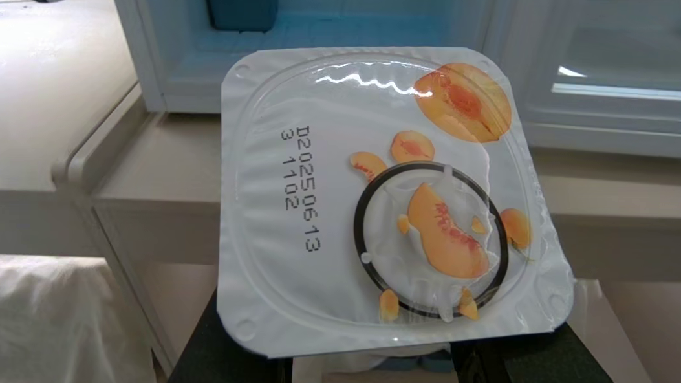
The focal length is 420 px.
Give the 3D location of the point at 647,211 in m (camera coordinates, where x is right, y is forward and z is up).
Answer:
(0.279, 0.387, -0.019)

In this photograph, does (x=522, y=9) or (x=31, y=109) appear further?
(x=31, y=109)

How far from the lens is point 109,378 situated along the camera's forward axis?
69.2cm

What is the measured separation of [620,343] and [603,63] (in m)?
0.555

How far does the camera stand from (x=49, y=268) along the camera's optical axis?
2.232 ft

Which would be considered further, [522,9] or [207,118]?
[207,118]

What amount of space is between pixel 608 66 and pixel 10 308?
102.7 centimetres

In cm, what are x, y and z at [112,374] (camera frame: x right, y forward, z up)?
(-38.9, 69.1, -31.3)

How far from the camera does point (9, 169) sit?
15.96 inches

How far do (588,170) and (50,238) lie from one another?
0.561 metres

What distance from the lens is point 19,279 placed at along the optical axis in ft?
2.243

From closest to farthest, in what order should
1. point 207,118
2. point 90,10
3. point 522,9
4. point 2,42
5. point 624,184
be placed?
point 522,9, point 624,184, point 207,118, point 2,42, point 90,10

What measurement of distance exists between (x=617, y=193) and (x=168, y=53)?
47.3cm

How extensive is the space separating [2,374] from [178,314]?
41.7 centimetres

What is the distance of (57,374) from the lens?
0.705m

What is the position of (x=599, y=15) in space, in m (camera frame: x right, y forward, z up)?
(0.429, 0.716, 0.291)

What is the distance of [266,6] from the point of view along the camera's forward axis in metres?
0.534

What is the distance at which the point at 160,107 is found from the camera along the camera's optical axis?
0.467 meters

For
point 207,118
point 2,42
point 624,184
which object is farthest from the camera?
point 2,42

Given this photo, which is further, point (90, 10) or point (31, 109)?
point (90, 10)

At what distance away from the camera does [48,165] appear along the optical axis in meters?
0.412

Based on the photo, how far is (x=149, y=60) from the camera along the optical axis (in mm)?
431

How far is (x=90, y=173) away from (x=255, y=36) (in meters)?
0.268
